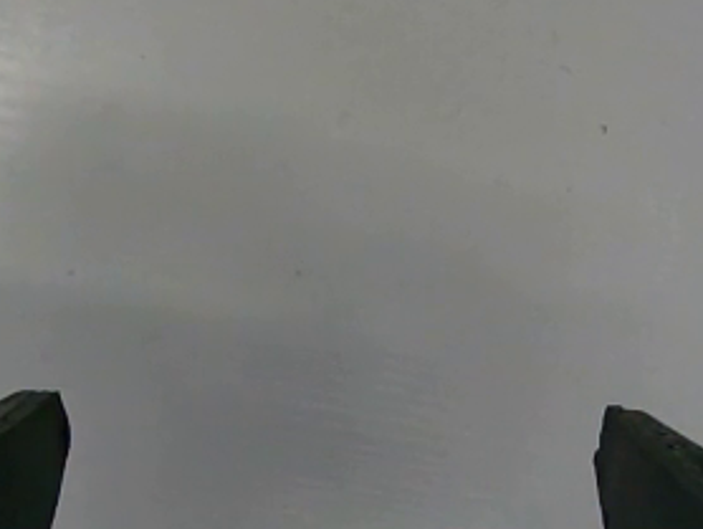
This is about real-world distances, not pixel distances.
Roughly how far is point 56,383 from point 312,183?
9.2 centimetres

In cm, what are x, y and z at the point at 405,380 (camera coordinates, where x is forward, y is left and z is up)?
(30.7, -1.7, -3.6)

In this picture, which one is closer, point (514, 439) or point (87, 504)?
point (87, 504)

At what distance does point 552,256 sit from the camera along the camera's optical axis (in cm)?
31.9

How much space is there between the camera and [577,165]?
0.32 meters

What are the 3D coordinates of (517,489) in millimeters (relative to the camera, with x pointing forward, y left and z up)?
(322, -54, -74)

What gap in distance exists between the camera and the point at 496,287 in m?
0.31

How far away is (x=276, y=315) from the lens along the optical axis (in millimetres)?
292

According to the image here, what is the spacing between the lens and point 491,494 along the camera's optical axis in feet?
1.05

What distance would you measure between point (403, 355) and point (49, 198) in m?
0.11

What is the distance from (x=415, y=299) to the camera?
12.01 inches

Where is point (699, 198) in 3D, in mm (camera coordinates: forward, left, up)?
(334, -117, 22)

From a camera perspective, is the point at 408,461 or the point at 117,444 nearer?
the point at 117,444

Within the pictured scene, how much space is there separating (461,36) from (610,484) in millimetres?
191

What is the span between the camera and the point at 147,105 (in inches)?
10.86

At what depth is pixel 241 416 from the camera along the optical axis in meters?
0.29

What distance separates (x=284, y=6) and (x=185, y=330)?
96 mm

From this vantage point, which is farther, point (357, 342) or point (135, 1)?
point (357, 342)

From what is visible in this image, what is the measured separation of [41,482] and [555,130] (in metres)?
0.22

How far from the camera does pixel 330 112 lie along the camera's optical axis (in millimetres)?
292

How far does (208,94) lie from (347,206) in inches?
2.02
